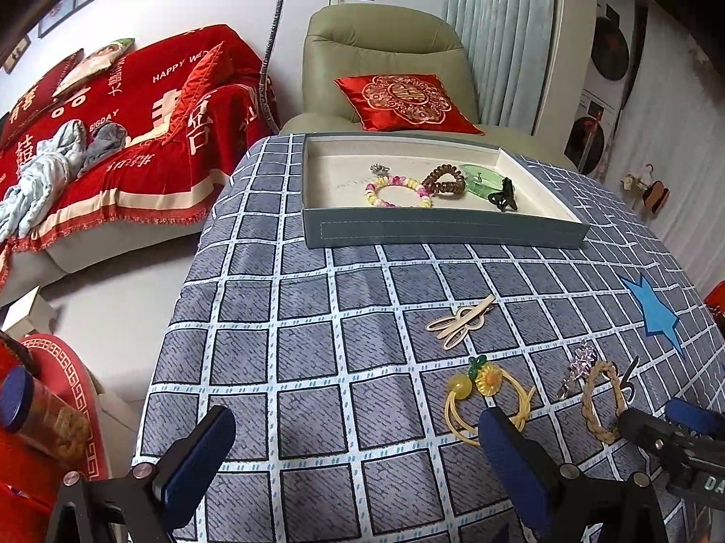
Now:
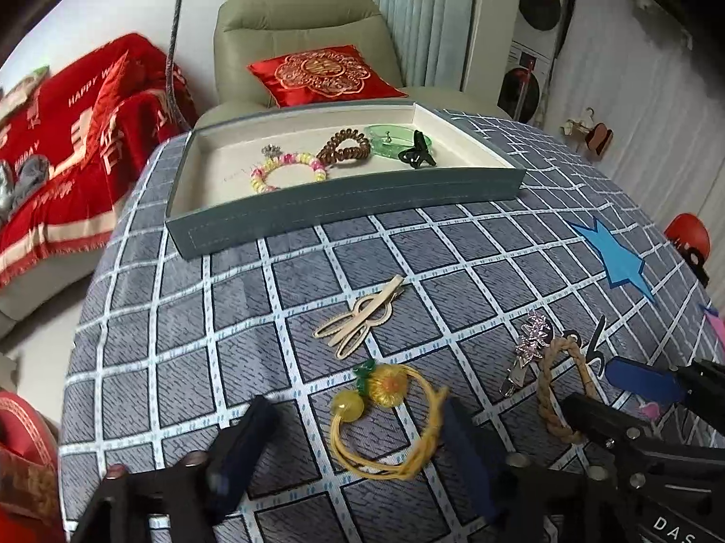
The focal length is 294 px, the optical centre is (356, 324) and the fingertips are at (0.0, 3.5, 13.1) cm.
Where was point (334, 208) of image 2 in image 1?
[439, 232]
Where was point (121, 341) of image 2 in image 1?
[240, 302]
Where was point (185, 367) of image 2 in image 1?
[309, 335]
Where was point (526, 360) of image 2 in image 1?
[577, 375]
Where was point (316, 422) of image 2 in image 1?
[425, 393]
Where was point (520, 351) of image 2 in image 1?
[573, 367]
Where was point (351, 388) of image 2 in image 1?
[457, 373]
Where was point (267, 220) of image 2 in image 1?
[385, 230]
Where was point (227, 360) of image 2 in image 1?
[351, 335]
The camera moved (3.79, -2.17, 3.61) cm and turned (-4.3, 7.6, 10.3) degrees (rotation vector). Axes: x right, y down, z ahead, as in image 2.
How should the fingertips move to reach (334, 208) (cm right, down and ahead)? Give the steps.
In image 1: (439, 232)
Lens distortion: too large to triangulate
Depth by eye ≈ 18.3 cm
Right of the camera ≈ -1.5 cm
Down from the camera ≈ -7.6 cm
Offset = (right, down, depth) − fingertips = (-1.5, -7.6, 18.3) − (0.0, 3.5, 13.1) = (-1.5, -11.1, 5.2) cm
Between the fingers? no
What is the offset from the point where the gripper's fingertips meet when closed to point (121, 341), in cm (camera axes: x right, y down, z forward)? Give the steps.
In image 1: (240, 302)
Lens distortion: too large to triangulate
Depth by eye ≈ 13.4 cm
Right of the camera ≈ -14.0 cm
Down from the camera ≈ 1.0 cm
Offset = (right, down, depth) − fingertips = (-14.0, 1.0, 13.4) − (0.0, 3.5, 13.1) = (-14.0, -2.5, 0.3) cm
Between the fingers? no
